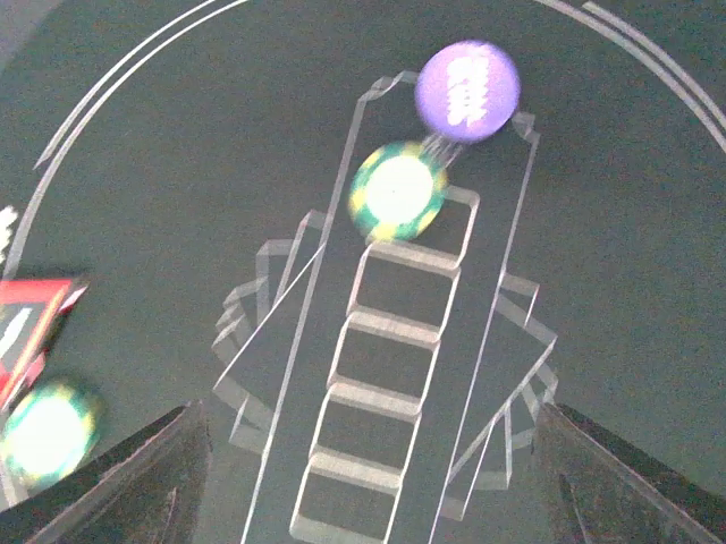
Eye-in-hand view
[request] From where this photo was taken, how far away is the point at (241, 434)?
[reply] In this image, the depth of the point at (241, 434) is roughly 213mm.
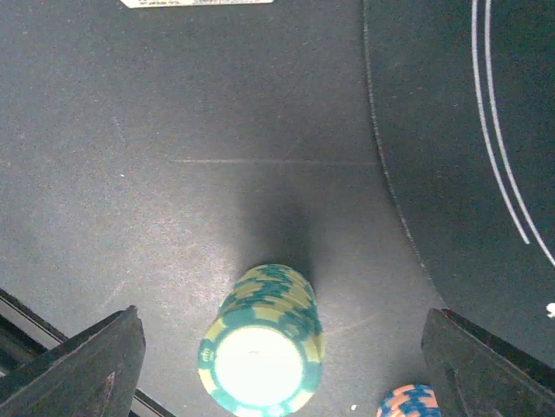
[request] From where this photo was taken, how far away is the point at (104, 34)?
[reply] In this image, the depth of the point at (104, 34) is roughly 152mm.
